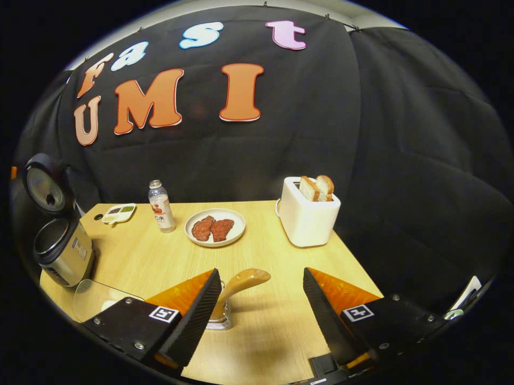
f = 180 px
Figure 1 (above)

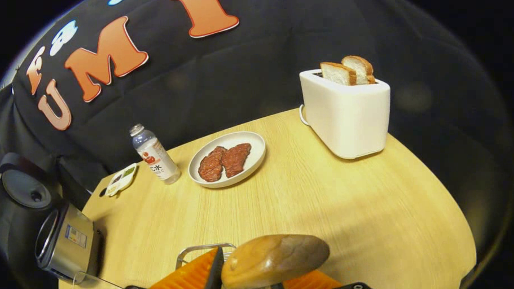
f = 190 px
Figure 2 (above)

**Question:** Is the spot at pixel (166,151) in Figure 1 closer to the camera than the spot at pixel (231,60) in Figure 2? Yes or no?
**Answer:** no

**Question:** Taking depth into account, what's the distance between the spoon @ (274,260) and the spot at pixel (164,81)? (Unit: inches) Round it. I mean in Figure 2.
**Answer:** 26

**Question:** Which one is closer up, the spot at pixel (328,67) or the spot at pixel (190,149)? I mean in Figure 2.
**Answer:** spot at pixel (328,67)

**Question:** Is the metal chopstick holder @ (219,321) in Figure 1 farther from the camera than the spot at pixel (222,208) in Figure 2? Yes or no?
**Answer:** no

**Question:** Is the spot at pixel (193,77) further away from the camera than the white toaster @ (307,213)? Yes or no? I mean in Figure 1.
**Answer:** yes

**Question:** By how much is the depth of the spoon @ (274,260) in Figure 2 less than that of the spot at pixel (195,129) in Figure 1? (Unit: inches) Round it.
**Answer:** 22

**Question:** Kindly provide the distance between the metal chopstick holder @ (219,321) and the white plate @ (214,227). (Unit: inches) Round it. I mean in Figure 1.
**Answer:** 15

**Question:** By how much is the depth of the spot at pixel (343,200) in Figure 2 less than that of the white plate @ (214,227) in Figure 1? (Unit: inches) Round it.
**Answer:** 11

